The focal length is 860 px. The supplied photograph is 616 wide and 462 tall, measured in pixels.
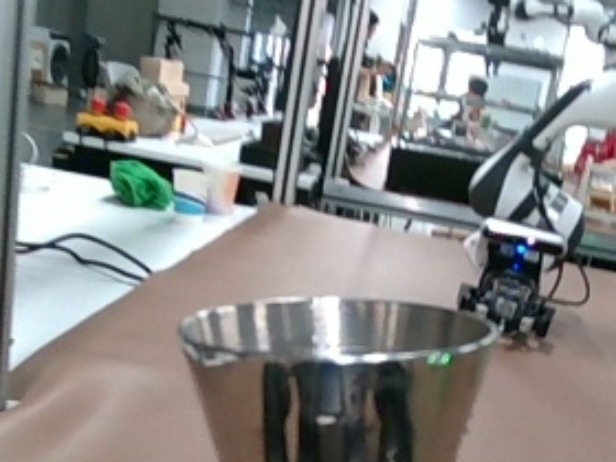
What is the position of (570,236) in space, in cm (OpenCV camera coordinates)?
(36.6, 0.7, 116.6)

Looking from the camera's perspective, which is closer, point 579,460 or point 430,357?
point 430,357

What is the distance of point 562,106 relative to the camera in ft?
3.968

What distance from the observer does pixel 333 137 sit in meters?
2.375

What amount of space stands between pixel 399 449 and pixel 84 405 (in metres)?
0.614

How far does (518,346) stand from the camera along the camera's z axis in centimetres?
105.1

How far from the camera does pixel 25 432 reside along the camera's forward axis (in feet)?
2.022

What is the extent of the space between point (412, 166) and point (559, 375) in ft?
4.651

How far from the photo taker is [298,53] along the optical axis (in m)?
1.711

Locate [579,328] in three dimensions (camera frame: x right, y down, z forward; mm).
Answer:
(391, 139, 1191)

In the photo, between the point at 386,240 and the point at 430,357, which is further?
the point at 386,240

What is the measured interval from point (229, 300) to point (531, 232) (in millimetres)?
410

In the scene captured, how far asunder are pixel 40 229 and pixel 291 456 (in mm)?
1245

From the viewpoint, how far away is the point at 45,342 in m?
0.834

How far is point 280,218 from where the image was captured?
1.638 meters

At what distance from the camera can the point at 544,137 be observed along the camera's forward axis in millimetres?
1216

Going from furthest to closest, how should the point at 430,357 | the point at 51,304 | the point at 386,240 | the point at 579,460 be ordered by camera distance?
the point at 386,240, the point at 51,304, the point at 579,460, the point at 430,357

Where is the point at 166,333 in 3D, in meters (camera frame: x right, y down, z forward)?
(-0.144, 0.106, 0.888)

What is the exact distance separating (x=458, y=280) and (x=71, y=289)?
62.6cm

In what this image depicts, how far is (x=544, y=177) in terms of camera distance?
1.218 m

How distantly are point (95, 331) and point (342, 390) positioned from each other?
2.593ft

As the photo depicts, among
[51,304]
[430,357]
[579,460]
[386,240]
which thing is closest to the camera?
[430,357]
